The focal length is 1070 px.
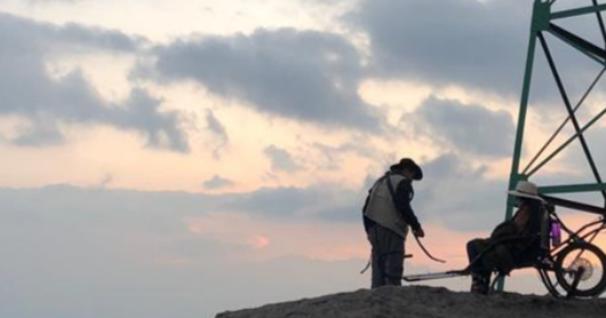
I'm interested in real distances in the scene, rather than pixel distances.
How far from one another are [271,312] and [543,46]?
973 centimetres

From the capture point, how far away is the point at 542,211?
13628mm

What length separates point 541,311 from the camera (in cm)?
1327

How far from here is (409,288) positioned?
43.8 feet

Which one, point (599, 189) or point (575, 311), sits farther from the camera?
point (599, 189)

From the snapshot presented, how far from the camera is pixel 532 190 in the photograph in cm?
1361

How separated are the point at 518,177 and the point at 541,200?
6.14 meters

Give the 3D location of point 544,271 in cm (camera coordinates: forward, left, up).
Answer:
(1409, -318, -148)

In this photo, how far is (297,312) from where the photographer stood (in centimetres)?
1237

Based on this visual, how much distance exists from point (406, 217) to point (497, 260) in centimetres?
133

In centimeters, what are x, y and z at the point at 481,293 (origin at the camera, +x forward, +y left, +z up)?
(1392, -233, -175)

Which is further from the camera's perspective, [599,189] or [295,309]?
[599,189]

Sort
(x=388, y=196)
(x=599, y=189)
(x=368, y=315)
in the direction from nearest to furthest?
1. (x=368, y=315)
2. (x=388, y=196)
3. (x=599, y=189)

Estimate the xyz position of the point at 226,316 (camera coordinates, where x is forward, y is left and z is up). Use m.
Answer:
(13.20, 0.94, -1.95)

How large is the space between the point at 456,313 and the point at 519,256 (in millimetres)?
1537

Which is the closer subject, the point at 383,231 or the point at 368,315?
the point at 368,315

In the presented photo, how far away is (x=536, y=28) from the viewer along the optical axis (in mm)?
20025

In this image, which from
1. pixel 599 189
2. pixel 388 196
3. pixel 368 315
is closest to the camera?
pixel 368 315

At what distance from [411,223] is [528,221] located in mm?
1557

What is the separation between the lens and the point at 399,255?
14.5 metres

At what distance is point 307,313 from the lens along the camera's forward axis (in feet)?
40.2

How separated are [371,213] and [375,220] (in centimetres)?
12

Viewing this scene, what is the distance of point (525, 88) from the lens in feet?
65.5
